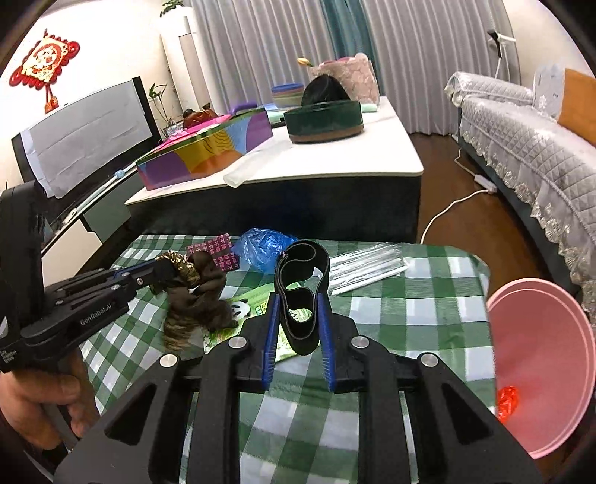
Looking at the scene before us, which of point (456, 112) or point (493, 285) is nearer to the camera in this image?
point (493, 285)

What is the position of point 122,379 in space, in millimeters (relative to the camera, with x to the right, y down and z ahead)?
(-225, 173, 189)

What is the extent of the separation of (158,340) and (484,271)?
0.435 metres

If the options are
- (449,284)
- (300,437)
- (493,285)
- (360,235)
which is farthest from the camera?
(493,285)

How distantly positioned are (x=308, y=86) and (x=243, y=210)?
535 millimetres

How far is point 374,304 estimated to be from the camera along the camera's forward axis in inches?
8.62

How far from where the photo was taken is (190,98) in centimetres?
152.6

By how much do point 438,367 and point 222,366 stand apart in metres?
0.071

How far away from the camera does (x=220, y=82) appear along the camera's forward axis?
5.807 ft

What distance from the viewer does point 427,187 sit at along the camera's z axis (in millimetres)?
958

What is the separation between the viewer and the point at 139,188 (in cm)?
120.3

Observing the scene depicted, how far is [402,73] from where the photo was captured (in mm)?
1362

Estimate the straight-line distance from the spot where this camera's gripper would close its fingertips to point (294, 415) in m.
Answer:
0.106

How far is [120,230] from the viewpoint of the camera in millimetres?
1129

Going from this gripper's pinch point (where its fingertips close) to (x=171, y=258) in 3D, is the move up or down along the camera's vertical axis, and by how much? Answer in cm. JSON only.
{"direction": "up", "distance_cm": 2.4}

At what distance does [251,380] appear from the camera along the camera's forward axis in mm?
63

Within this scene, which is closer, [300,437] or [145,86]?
[300,437]

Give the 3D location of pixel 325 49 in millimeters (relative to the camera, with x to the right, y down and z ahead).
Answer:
(229, -1648, 1398)

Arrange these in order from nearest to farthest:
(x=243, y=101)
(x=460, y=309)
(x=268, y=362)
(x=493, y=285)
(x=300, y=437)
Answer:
(x=268, y=362)
(x=300, y=437)
(x=460, y=309)
(x=493, y=285)
(x=243, y=101)

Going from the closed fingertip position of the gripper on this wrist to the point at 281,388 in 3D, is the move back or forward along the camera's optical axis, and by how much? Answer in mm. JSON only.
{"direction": "forward", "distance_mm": 42}

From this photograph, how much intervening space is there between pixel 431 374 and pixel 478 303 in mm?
189

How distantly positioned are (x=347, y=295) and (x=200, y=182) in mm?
281

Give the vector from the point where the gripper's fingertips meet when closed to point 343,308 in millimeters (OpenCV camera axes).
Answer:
(46, 29, 96)

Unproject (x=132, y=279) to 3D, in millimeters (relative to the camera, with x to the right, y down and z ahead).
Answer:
(-124, 26, 138)

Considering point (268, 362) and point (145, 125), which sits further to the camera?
point (145, 125)

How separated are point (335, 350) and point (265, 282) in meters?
0.213

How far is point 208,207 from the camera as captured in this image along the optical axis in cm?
34.0
